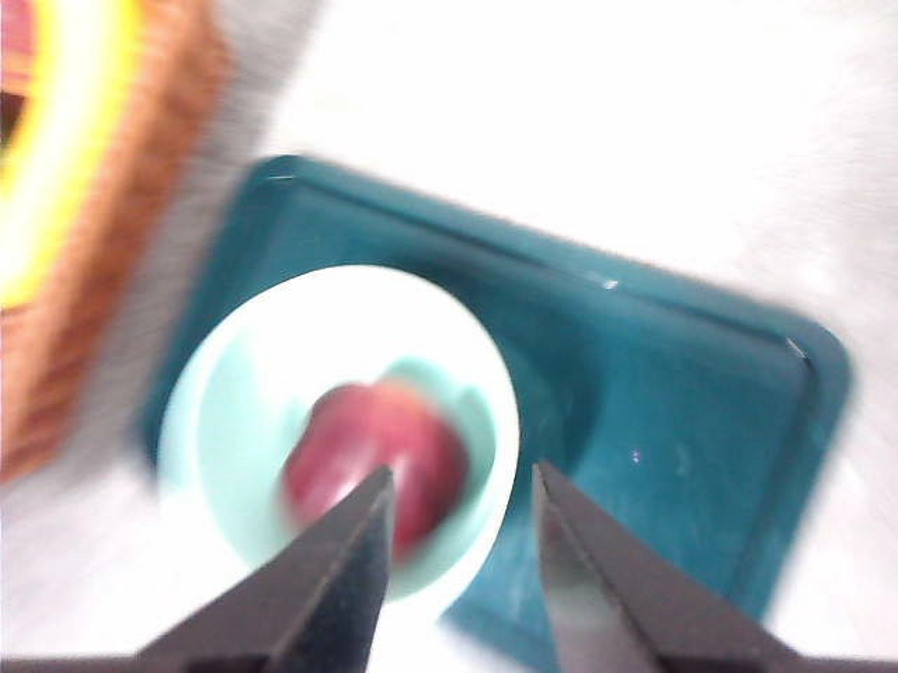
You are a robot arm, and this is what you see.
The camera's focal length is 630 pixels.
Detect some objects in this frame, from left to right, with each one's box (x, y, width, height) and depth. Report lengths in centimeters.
1. brown wooden crate: [0, 0, 229, 481], 24.9 cm
2. teal tray: [143, 157, 706, 513], 23.8 cm
3. white bowl: [160, 266, 359, 354], 24.2 cm
4. red apple: [282, 380, 187, 181], 21.8 cm

